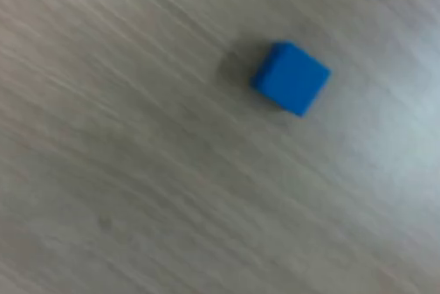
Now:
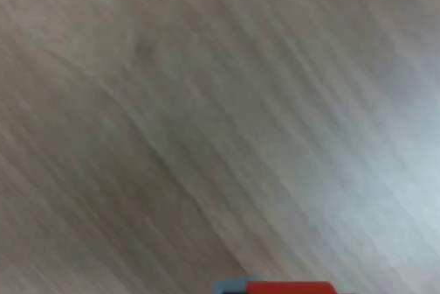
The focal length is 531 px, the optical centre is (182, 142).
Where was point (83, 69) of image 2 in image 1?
[71, 241]
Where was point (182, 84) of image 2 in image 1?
[131, 233]
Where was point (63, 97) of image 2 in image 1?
[64, 259]
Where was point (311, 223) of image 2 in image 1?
[234, 292]
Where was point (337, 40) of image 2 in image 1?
[218, 185]
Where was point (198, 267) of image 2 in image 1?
out of view
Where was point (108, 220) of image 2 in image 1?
out of view
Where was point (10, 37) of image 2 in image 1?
[25, 235]
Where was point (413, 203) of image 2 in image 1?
[295, 265]
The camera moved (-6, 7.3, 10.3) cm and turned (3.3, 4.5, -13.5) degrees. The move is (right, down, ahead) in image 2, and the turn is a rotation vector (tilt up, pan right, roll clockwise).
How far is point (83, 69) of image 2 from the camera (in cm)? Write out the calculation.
In image 1: (71, 241)
Lens distortion: small
Corrected for the turn = (71, 241) rotated by (-3.3, -4.5, 13.5) degrees = (1, 240)
Shift in y = 240 - 69 = 171 px
Pixels from centre = 240 - 142 = 98 px
Depth = (focal length * move down - pixels from centre * move ahead) / shift = (531 * 7.3 - 98 * 10.3) / 171 = (3876.3 - 1009.4) / 171 = 2866.9 / 171 = 16.8 cm
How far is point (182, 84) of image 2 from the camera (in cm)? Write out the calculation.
In image 1: (131, 233)
Lens distortion: small
Corrected for the turn = (131, 233) rotated by (-3.3, -4.5, 13.5) degrees = (64, 246)
Shift in y = 246 - 84 = 162 px
Pixels from centre = 246 - 142 = 104 px
Depth = (focal length * move down - pixels from centre * move ahead) / shift = (531 * 7.3 - 104 * 10.3) / 162 = (3876.3 - 1071.2) / 162 = 2805.1 / 162 = 17.3 cm
